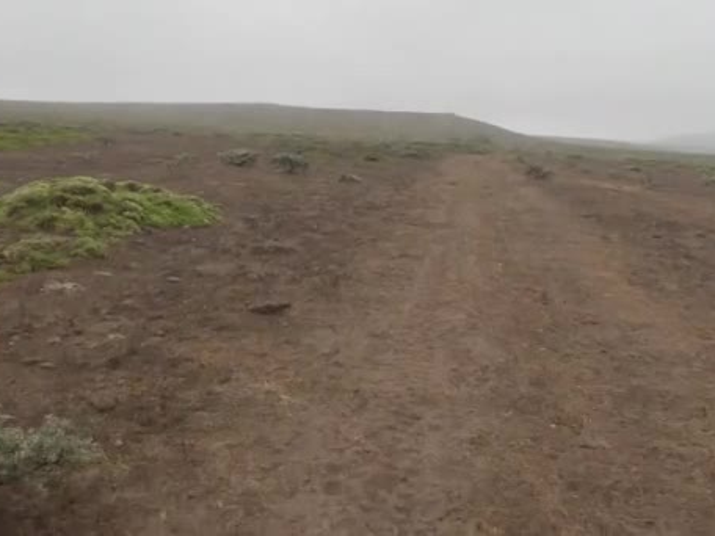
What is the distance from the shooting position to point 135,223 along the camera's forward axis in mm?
19767

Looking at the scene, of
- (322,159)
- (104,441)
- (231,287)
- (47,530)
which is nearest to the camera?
(47,530)

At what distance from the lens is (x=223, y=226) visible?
2107 cm

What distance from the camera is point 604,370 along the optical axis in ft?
34.8

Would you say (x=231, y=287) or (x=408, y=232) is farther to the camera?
(x=408, y=232)

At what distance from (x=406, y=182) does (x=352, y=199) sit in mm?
7511

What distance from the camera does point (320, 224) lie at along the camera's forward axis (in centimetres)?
2159

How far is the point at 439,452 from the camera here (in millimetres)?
8243

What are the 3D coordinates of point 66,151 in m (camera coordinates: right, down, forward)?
(-16.80, -6.75, 44.54)

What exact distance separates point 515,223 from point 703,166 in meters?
46.7

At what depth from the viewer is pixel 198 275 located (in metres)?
15.4

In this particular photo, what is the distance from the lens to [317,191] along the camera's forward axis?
29.3 metres

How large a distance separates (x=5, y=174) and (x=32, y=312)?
828 inches

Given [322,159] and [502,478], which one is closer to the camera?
[502,478]

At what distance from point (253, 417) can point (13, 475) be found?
2952mm

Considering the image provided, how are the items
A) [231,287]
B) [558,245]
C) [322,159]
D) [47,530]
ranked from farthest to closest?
[322,159], [558,245], [231,287], [47,530]

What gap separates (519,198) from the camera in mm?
28911

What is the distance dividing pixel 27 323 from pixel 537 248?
11.9m

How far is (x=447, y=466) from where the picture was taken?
796 cm

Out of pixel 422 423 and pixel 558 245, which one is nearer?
pixel 422 423

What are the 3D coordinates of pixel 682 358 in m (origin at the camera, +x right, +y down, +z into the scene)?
(4.80, 1.33, 11.11)

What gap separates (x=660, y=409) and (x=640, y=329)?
3.34 metres

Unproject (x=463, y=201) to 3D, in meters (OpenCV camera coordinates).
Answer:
(3.84, -2.42, 27.51)
